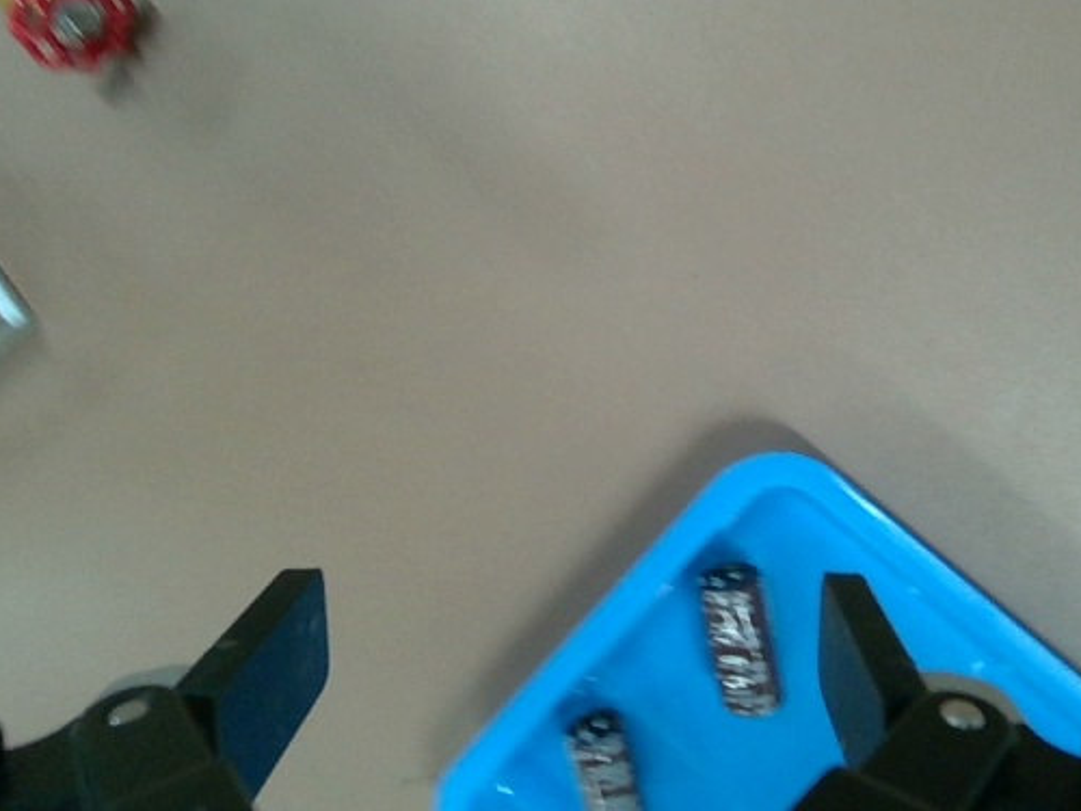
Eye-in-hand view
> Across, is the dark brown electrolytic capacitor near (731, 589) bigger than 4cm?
Nope.
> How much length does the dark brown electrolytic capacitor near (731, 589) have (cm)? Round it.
6cm.
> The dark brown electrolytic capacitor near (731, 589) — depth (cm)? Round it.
37cm.
